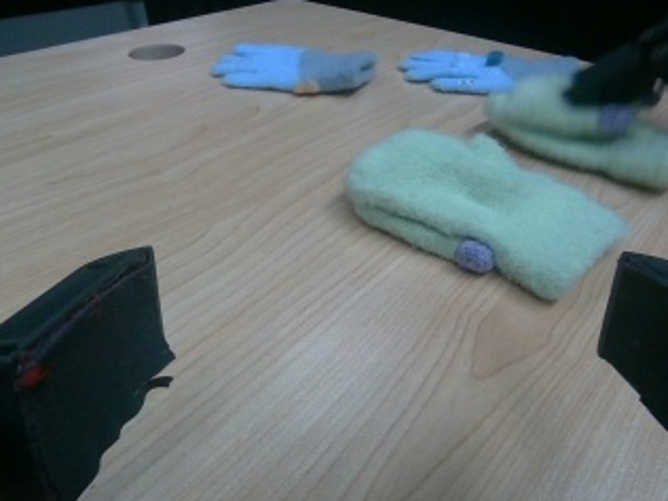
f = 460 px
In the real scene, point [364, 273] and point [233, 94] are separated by 21 centimeters, point to point.
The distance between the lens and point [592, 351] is 16 centimeters.
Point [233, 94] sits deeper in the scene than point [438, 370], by 19 centimeters.
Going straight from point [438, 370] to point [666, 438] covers 7 centimeters.
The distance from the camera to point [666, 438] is 13 centimeters.
